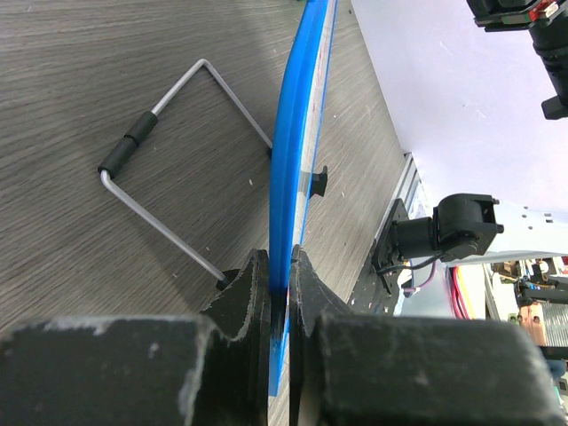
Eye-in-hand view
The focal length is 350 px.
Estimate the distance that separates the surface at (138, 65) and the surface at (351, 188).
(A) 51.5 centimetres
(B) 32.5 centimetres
B
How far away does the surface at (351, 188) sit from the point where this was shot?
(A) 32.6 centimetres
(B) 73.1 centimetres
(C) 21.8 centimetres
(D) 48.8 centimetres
D
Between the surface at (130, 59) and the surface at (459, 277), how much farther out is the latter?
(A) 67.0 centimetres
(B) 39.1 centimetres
A
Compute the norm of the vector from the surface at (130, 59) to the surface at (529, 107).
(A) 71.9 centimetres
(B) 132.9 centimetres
A
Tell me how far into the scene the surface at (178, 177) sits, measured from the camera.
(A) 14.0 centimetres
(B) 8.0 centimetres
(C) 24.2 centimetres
C
